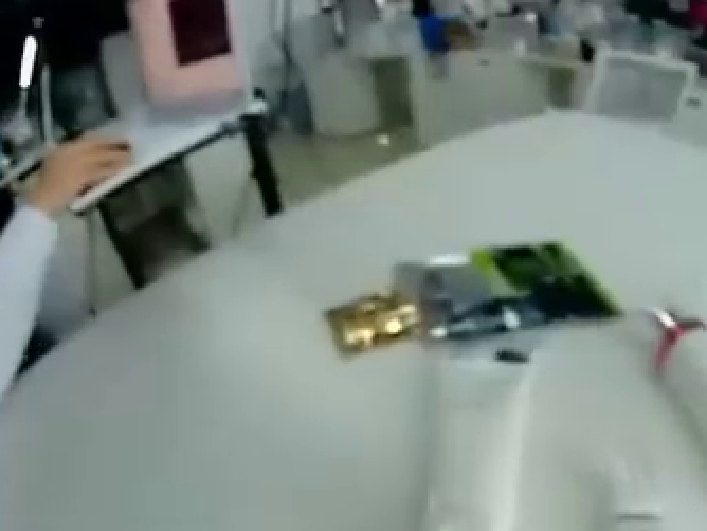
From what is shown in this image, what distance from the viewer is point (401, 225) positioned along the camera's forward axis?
467 mm

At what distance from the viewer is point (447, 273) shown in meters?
0.368

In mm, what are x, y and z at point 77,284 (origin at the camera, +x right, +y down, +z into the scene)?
(-471, 7, 670)

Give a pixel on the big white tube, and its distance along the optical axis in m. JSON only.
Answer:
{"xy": [464, 502], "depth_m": 0.176}

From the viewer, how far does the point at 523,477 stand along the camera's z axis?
0.199 m

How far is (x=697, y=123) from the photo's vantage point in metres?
1.539

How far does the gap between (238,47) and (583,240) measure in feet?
1.423

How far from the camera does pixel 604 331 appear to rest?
283 millimetres

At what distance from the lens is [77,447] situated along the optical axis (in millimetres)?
266

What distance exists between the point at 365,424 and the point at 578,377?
13.8 centimetres

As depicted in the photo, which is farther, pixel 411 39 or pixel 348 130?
pixel 348 130

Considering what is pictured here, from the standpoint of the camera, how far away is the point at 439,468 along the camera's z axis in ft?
0.664

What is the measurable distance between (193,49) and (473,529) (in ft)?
2.073

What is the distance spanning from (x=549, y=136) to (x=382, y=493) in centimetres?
70.8

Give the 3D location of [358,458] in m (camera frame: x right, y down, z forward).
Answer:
(0.003, 0.104, 0.228)

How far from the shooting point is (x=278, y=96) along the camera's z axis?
3.891 metres

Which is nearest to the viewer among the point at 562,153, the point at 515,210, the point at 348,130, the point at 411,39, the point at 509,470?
the point at 509,470
